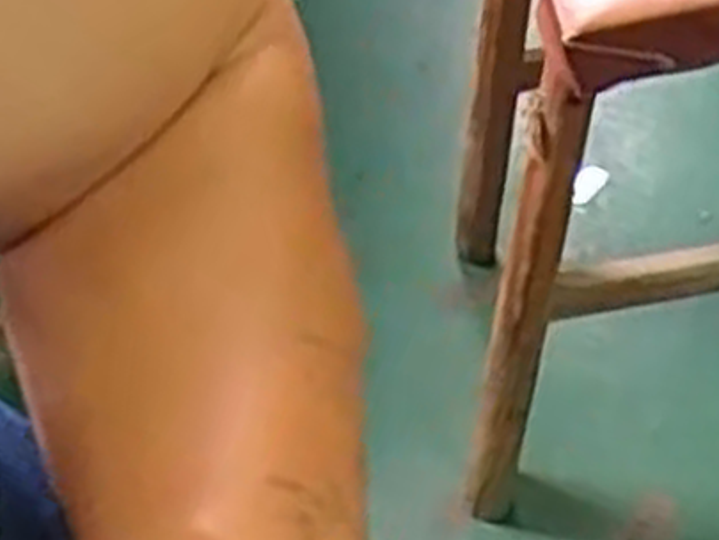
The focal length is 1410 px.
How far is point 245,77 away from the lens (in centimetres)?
39.3

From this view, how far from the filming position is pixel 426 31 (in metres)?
1.70

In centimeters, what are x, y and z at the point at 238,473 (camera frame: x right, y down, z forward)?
(-2.4, 4.4, 32.8)

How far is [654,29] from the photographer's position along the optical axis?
0.74 metres

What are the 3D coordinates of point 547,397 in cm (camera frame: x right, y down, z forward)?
(16.4, 11.1, 124.2)

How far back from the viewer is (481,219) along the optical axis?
1337mm

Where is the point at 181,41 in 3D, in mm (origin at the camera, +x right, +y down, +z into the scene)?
(-42, -57, 362)

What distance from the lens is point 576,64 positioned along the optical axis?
30.17 inches

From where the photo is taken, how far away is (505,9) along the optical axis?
3.600 ft

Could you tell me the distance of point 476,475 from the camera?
3.616 feet

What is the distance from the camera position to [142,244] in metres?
0.37

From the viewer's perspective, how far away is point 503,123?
3.973 feet
